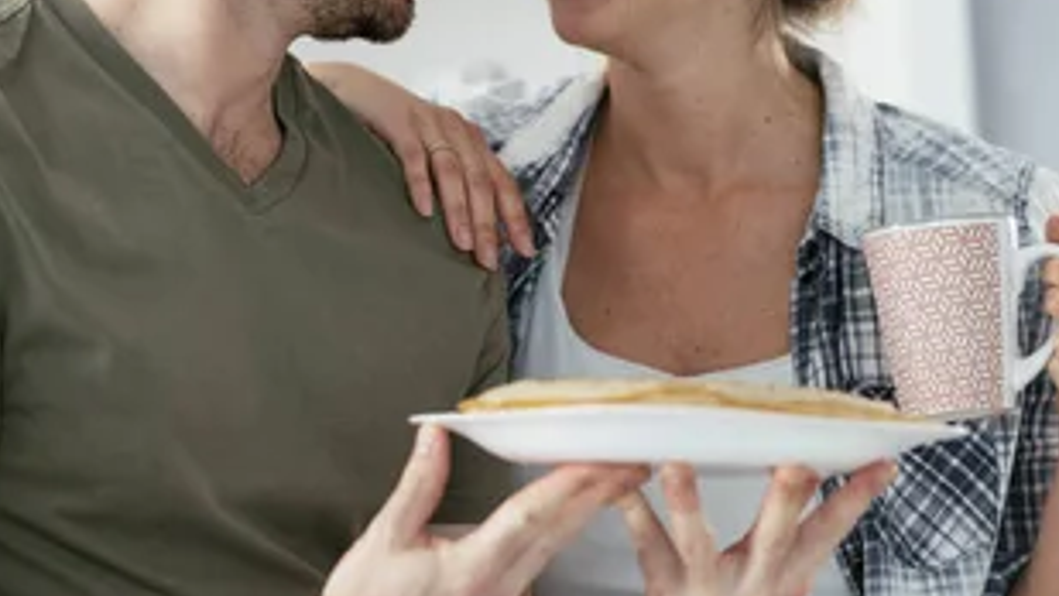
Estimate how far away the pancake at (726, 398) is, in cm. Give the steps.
Edge pixels: (458, 410), (935, 416)
Real span ≈ 24.2 cm
Apparent span = √((935 − 458)² + (416 − 410)²) = 477 px
Focal length ≈ 3080 px
Distance from the camera = focal length × real span ÷ apparent span = 3080 × 24.2 ÷ 477 = 156.3 cm
